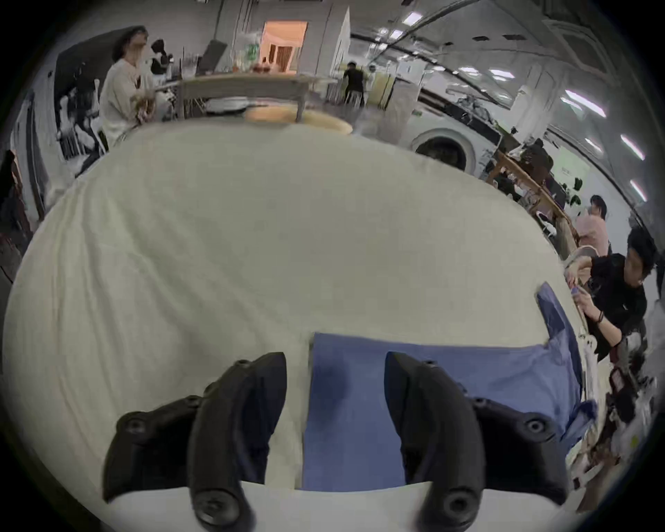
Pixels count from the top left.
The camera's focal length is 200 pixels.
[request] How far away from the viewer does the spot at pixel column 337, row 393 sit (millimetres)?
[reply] 132
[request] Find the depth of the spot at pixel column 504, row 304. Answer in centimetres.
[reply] 23.5
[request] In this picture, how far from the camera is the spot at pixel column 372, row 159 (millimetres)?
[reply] 441
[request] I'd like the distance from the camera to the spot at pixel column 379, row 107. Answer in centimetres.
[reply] 505.2
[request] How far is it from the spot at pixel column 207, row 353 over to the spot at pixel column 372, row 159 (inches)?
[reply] 19.8
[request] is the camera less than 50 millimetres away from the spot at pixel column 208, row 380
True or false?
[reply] false
